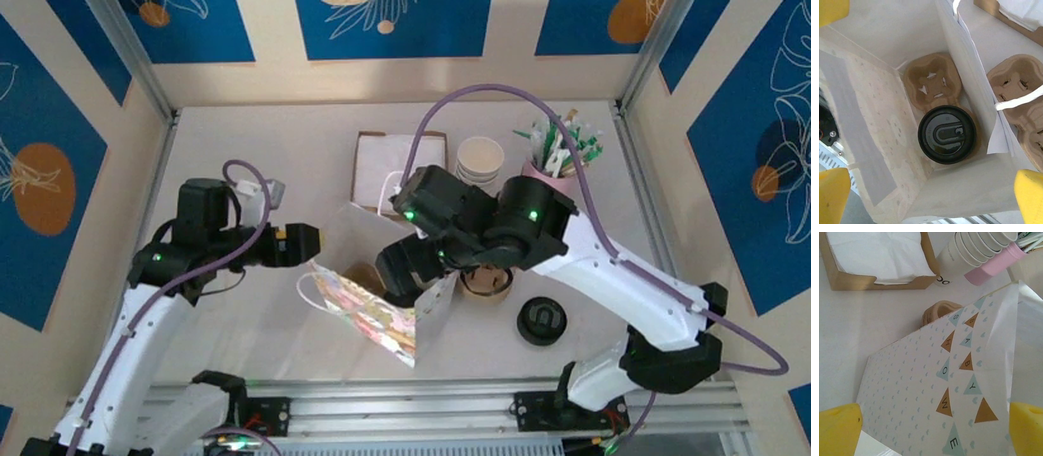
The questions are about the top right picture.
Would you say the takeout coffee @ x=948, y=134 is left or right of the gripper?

Right

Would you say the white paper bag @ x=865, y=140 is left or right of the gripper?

Left

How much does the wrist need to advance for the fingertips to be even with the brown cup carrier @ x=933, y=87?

30.1 cm

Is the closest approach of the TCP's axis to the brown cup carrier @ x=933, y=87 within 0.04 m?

No

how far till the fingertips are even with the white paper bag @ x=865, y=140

7.5 cm

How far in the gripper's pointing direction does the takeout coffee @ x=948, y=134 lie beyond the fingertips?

15.6 cm

